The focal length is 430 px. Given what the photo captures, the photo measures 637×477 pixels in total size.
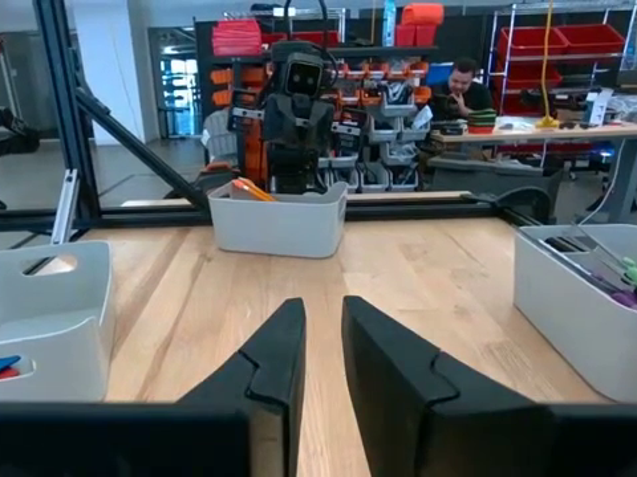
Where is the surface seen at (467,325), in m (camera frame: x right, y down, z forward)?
(0.148, 0.087, 0.444)

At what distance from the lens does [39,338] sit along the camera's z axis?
0.27m

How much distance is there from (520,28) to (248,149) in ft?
8.83

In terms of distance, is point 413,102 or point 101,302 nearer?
point 101,302

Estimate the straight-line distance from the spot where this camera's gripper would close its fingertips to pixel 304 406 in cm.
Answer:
24.7

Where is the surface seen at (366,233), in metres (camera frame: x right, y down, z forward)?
(0.075, -0.007, 0.694)

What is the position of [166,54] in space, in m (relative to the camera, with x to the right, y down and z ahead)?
(-1.541, -1.862, 4.194)

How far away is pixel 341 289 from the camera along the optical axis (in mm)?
515

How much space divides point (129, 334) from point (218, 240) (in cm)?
22.8

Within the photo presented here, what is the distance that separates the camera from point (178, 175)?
71.0 centimetres

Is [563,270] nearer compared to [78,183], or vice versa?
[563,270]

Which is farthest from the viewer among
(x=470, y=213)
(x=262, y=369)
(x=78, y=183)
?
(x=470, y=213)

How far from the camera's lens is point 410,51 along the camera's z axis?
84.77 inches

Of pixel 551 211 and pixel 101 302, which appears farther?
pixel 551 211

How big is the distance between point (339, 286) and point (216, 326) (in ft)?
0.53

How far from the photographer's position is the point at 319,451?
29.0 centimetres

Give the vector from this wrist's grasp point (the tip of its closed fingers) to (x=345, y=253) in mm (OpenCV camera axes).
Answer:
(37, 3, 507)

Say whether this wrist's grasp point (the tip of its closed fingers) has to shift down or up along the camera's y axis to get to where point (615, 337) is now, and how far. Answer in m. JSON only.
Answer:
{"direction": "down", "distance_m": 0.053}

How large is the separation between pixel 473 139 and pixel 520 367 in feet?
6.97

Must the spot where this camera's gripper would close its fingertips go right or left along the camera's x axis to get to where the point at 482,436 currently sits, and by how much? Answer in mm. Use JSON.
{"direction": "right", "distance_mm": 17}

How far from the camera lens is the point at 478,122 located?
243.6cm

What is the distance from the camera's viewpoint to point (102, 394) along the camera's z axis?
330 mm

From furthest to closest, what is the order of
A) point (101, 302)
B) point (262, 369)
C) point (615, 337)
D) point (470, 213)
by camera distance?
1. point (470, 213)
2. point (101, 302)
3. point (615, 337)
4. point (262, 369)

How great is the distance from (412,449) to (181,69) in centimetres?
473.3

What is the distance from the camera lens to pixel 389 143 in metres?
2.31

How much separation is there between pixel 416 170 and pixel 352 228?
1722 millimetres

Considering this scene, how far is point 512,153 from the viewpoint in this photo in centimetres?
259.8
